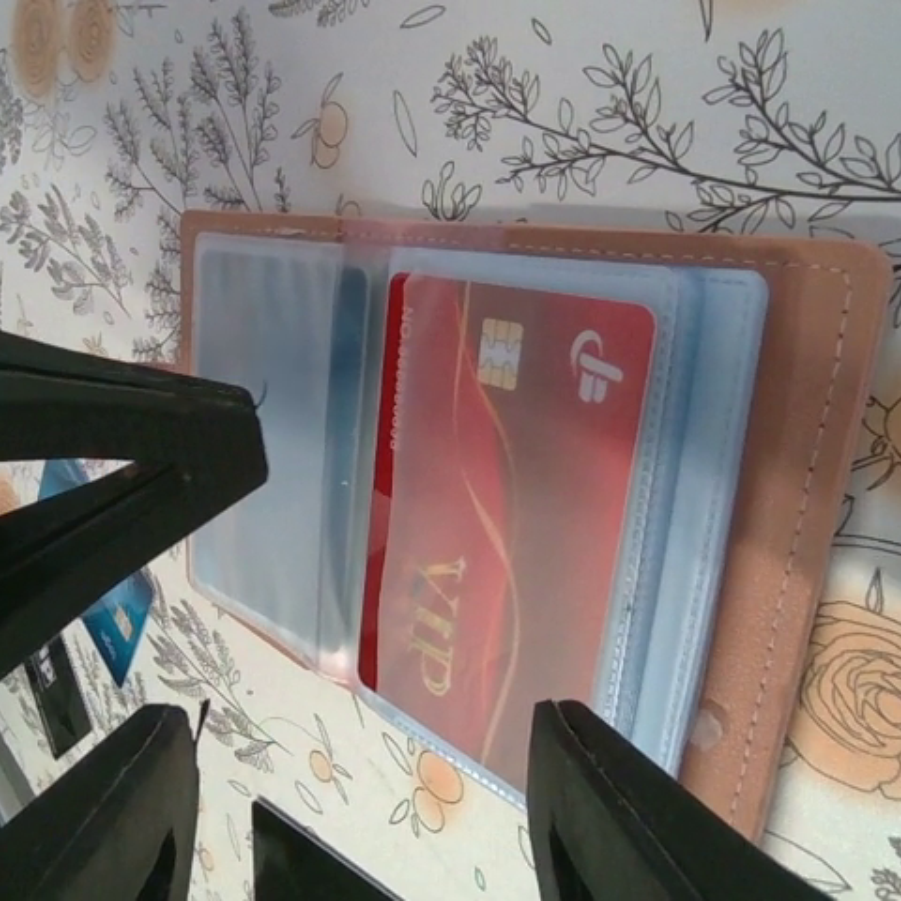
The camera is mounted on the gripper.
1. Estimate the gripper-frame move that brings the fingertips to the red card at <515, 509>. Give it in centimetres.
2.3 centimeters right, 0.6 centimeters up, 4.7 centimeters forward
